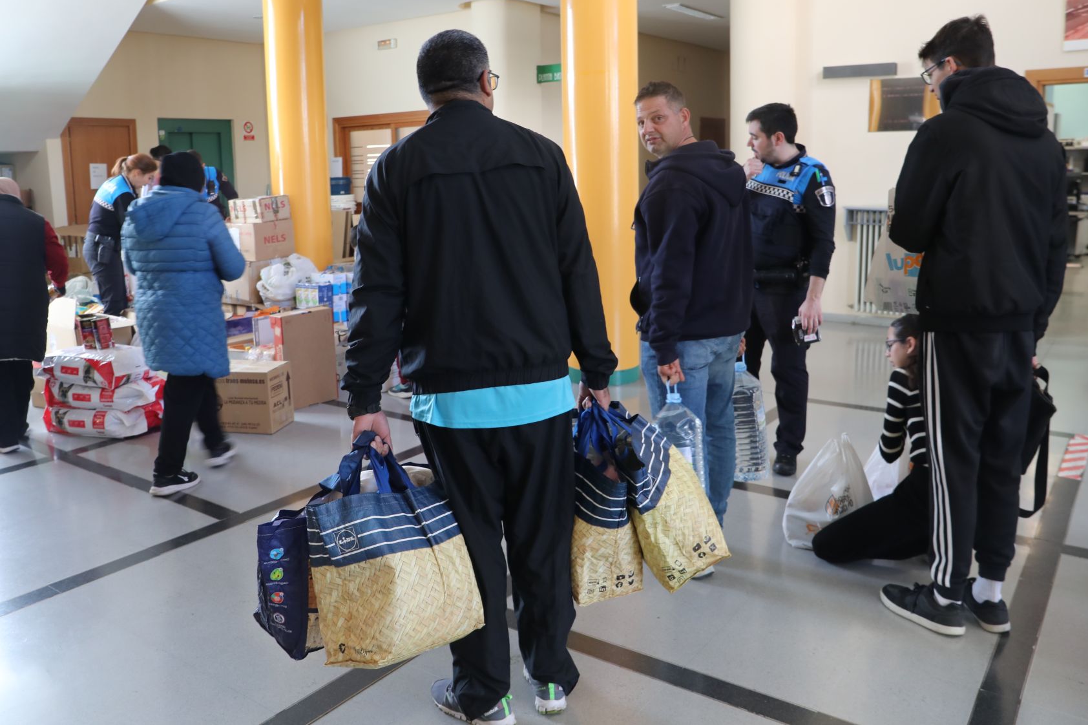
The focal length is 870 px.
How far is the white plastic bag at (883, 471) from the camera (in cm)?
313.9
